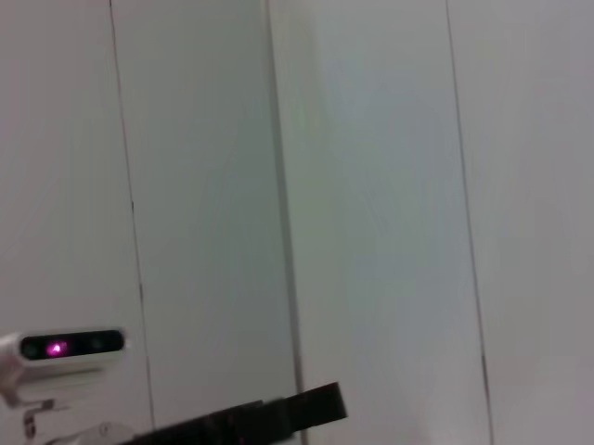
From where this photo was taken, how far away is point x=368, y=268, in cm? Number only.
84.5

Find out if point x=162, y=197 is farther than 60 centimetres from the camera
Yes

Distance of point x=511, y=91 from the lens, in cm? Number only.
50.4

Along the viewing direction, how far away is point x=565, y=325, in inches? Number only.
18.9

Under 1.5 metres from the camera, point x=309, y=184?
Yes

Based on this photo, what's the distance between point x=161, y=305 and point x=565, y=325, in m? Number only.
0.906

